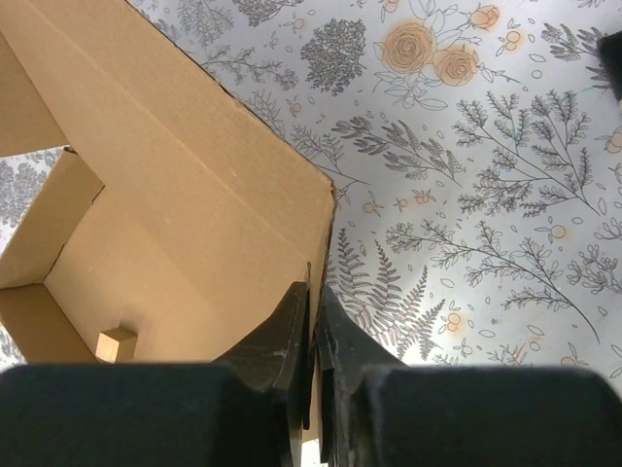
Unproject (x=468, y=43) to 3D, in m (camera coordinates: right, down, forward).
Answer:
(0.117, -0.140, 0.309)

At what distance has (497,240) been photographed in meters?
0.300

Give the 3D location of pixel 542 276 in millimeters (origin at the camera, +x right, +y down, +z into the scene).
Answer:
(161, 30, 289)

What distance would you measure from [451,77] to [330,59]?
99 mm

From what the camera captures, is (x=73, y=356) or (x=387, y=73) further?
(x=73, y=356)

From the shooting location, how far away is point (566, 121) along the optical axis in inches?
11.20

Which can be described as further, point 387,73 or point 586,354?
point 387,73

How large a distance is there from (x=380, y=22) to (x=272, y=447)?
0.345 metres

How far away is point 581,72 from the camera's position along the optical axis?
0.281 m

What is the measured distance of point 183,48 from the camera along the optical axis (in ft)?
1.333

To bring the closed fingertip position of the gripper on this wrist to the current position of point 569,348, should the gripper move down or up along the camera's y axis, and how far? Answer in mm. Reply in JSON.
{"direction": "down", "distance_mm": 59}

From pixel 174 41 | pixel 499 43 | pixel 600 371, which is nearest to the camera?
pixel 600 371

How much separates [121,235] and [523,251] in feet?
1.180

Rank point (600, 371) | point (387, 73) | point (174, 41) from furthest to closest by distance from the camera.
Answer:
point (174, 41)
point (387, 73)
point (600, 371)

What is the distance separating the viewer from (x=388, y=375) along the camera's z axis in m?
0.033

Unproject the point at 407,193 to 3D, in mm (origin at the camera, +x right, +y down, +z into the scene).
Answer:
(75, -31, 325)

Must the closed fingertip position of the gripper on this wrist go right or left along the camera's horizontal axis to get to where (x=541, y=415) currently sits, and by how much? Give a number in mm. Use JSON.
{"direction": "right", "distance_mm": 17}

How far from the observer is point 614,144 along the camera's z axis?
27.4 centimetres

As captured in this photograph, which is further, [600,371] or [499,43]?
[499,43]

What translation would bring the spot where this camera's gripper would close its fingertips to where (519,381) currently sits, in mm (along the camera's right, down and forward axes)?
(16, -8, -117)

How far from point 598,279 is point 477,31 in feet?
0.637

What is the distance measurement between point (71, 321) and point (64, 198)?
139 mm

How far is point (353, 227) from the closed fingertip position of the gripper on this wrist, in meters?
0.196

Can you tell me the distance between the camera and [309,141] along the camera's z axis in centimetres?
35.6

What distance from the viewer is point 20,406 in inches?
1.25

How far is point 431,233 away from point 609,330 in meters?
0.132

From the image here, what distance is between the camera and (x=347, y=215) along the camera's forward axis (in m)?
0.343
